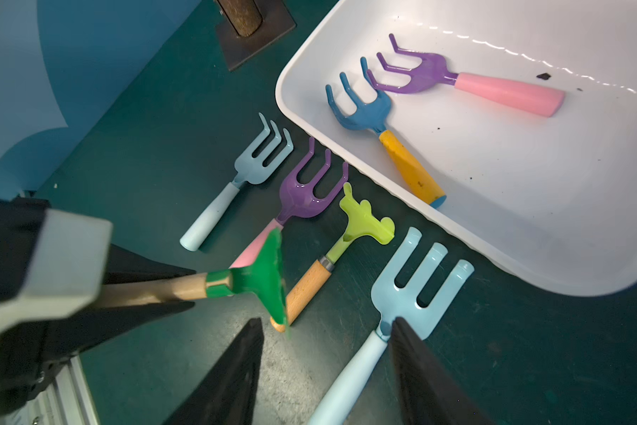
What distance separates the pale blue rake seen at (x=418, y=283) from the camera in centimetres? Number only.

24.8

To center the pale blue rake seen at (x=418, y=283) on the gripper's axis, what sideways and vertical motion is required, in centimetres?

10.1 right, 9.1 down

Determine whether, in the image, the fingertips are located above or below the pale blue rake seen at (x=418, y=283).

below

